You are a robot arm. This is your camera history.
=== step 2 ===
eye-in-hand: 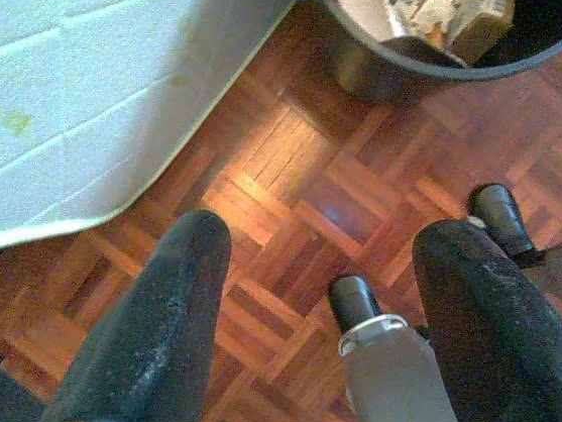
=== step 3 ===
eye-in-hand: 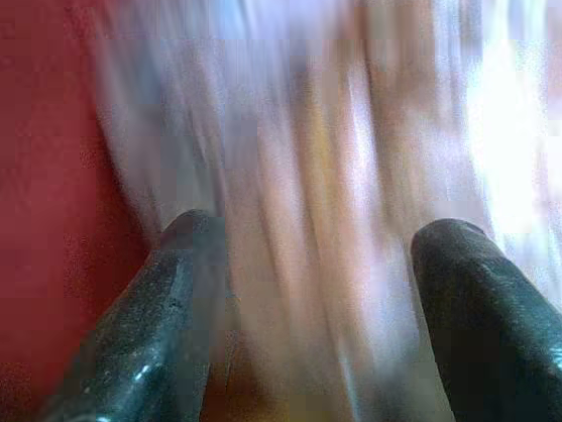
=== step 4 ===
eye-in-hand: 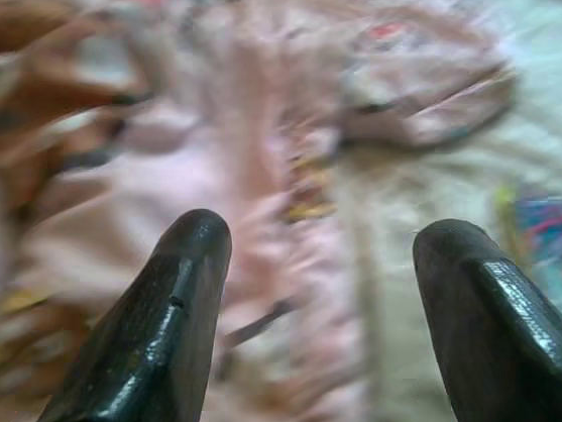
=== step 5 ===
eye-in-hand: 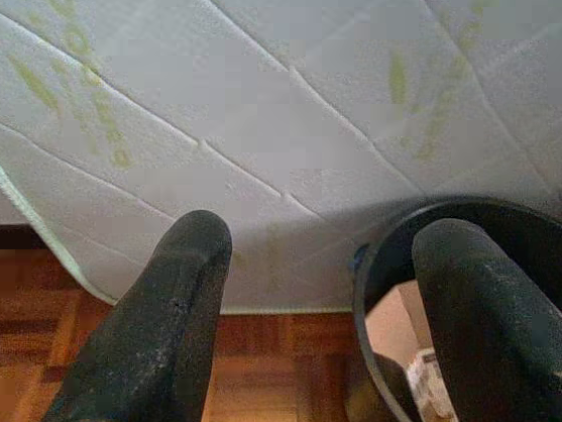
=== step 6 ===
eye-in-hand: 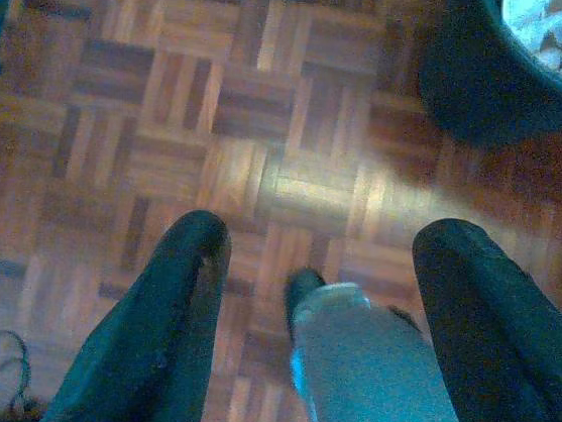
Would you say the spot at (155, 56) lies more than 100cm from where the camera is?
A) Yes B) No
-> B) No
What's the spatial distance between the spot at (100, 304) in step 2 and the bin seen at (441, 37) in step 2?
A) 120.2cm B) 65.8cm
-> B) 65.8cm
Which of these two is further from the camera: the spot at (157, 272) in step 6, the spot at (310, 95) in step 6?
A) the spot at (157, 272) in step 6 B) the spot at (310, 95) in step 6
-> B) the spot at (310, 95) in step 6
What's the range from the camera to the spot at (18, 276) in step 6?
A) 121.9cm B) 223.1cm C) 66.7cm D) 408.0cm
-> C) 66.7cm
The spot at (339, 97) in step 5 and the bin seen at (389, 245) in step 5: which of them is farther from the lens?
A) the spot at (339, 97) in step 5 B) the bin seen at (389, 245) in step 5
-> B) the bin seen at (389, 245) in step 5
